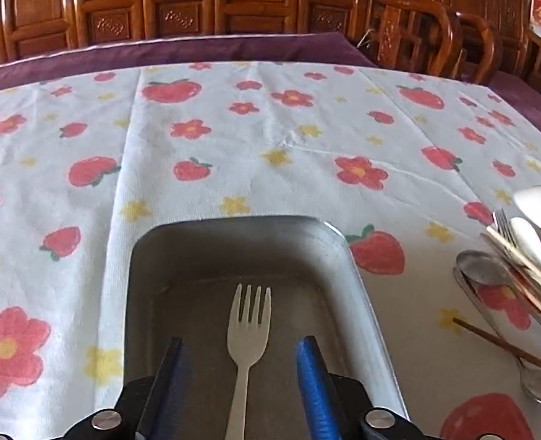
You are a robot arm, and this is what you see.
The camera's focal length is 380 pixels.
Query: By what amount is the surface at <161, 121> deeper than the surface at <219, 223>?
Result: 19.1 cm behind.
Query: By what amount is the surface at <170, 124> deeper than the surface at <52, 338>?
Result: 20.6 cm behind.
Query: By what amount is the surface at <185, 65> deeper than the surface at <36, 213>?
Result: 27.3 cm behind.
